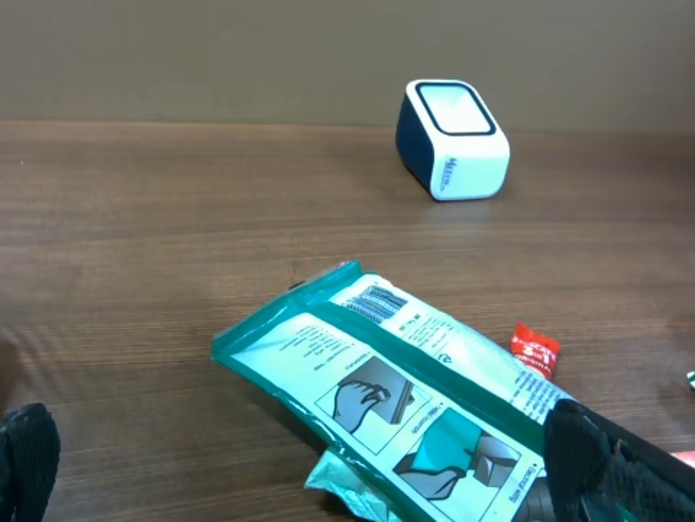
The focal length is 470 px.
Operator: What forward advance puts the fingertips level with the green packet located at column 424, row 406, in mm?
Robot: Approximately 110 millimetres.
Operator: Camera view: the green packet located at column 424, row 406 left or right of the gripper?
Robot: Looks like right.
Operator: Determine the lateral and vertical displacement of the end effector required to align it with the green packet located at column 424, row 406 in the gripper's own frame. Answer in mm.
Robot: Move 62 millimetres right and 97 millimetres down.
